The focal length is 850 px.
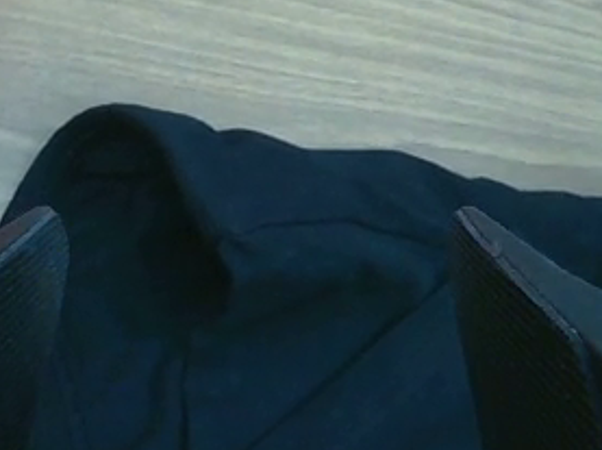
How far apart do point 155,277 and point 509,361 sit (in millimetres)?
170

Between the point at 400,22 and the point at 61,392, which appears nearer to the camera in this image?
the point at 61,392

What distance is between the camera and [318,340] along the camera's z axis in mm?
285

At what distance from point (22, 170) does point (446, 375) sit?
15.6cm

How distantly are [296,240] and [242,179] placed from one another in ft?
0.080

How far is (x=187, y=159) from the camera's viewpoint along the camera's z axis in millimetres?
249

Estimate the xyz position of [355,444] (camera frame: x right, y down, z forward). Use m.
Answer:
(0.017, 0.068, 0.278)

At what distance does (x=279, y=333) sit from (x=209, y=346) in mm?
23

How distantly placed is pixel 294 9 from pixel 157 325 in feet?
0.446

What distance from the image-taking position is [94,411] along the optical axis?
25.8cm

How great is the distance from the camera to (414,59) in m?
0.341

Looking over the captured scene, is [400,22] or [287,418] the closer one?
[287,418]

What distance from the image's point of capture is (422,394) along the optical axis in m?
0.290

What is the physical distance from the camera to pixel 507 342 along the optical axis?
11.7 cm

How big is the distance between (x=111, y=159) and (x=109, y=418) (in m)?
0.078

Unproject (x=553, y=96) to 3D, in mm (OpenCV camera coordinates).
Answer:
(107, -55, 360)

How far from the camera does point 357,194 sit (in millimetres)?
282

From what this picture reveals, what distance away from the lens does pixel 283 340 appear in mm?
280

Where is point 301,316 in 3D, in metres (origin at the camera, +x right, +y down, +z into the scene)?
(0.000, 0.029, 0.280)

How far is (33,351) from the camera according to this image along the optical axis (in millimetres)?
136

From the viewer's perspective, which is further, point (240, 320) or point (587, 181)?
point (587, 181)
